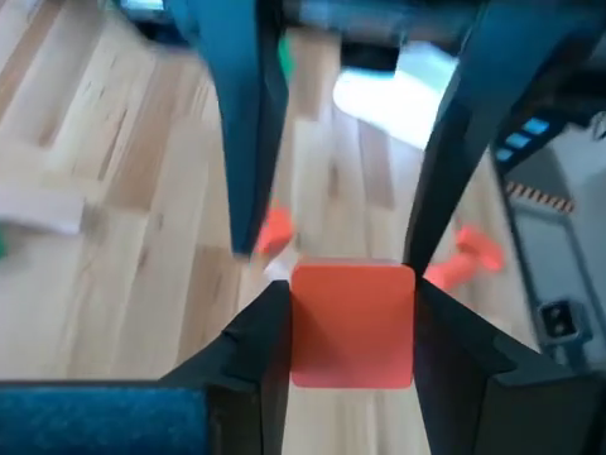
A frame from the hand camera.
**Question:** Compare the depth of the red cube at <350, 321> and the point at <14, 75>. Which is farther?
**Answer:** the point at <14, 75>

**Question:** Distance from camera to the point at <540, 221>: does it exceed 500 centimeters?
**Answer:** no

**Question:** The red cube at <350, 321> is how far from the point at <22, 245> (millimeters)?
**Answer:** 315 millimeters

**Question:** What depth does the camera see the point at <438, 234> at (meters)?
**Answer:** 0.111 meters

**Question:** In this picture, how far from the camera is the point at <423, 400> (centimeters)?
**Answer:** 8.6 centimeters

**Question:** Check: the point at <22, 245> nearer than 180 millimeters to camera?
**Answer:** no

